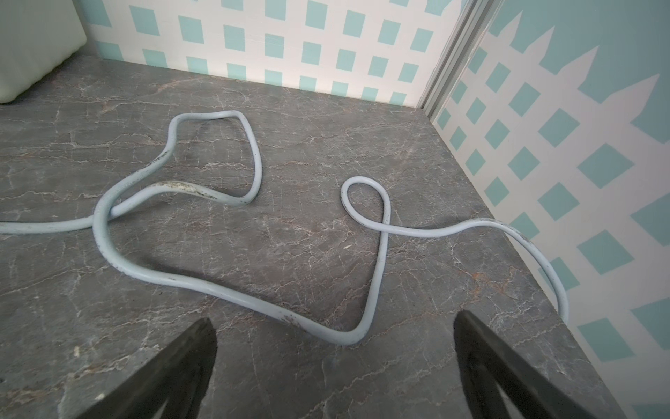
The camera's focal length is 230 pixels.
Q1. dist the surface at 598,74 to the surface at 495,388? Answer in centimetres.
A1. around 33 cm

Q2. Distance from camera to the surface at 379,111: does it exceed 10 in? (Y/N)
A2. Y

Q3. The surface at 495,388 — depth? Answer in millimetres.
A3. around 80 mm

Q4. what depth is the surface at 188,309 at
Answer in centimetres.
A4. around 16 cm

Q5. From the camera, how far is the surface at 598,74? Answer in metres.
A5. around 0.24 m

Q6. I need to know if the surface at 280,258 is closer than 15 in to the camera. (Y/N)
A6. Y

